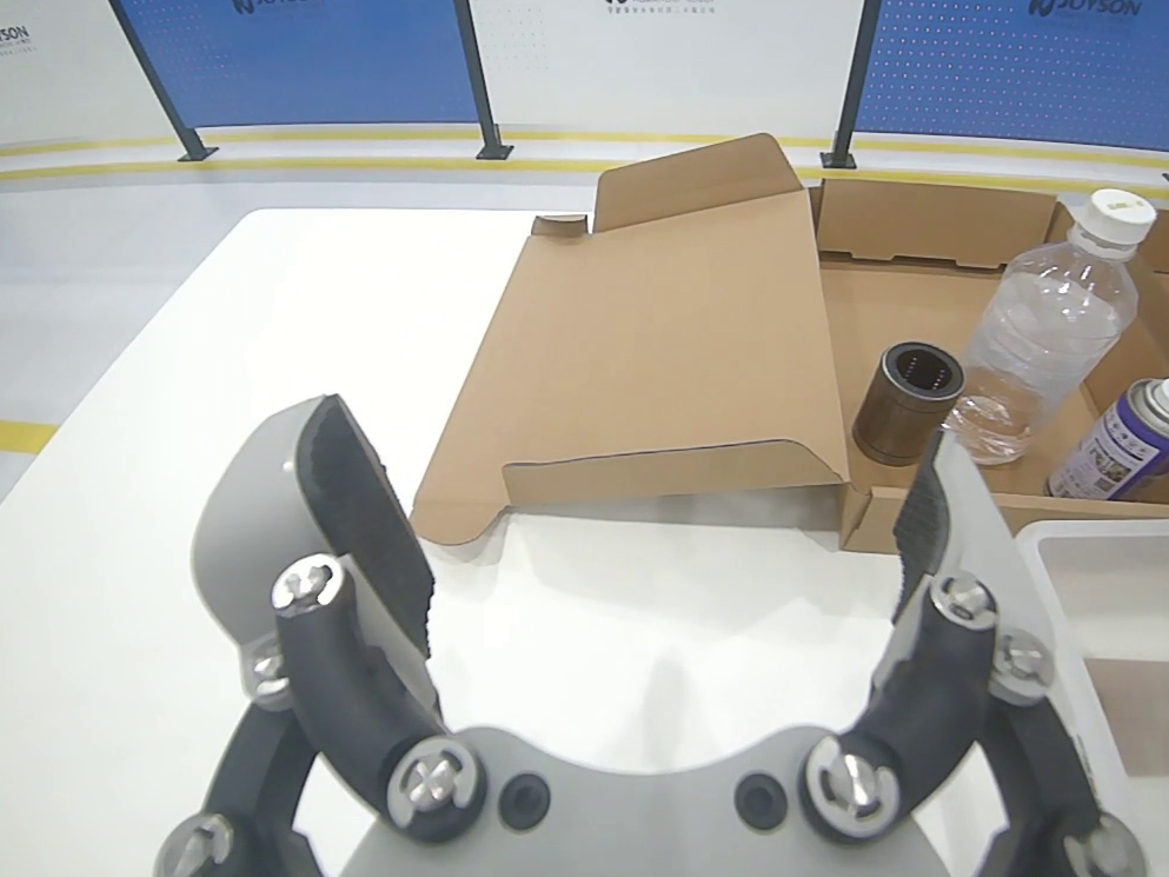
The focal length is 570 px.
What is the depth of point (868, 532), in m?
0.320
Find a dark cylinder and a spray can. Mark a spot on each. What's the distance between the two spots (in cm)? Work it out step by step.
Dark cylinder: at (908, 403), depth: about 33.5 cm
Spray can: at (1136, 443), depth: about 29.1 cm
Offset across the image: about 10.9 cm
Depth offset = 33.5 - 29.1 = 4.4 cm
Distance = sqrt(offset across the image^2 + depth offset^2) = sqrt(10.9^2 + 4.4^2) = 11.8 cm
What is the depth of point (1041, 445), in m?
0.386
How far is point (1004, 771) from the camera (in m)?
0.075
